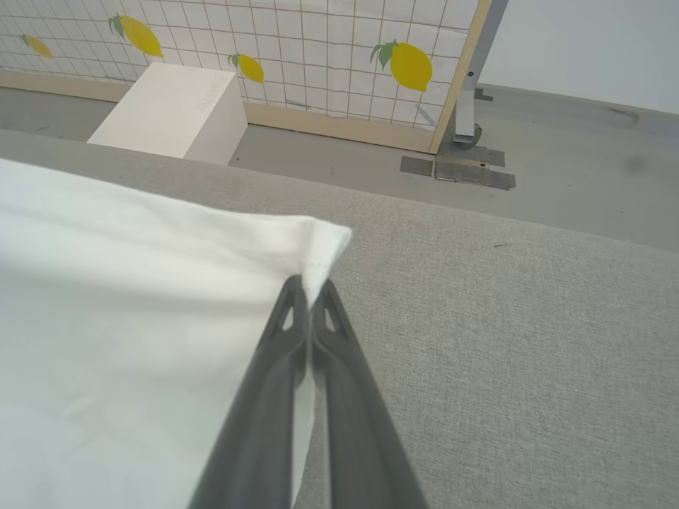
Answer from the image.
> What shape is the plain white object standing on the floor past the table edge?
A rectangular box
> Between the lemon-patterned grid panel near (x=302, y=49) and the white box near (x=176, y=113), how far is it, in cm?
My estimate is 29 centimeters.
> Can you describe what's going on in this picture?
A dark two-fingered gripper is pinching the edge of a piece of white cloth over a grey, fabric-like surface. Beyond the surface there is a grey floor with a white box on it, and a wood-framed panel with a grid pattern and yellow lemons.
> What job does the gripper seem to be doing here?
Handling or folding a white cloth
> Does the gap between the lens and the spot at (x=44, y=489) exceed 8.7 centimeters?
yes
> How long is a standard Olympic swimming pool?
An Olympic swimming pool is 50 metres long.
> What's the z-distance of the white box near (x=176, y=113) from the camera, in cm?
Close to 69 centimeters.
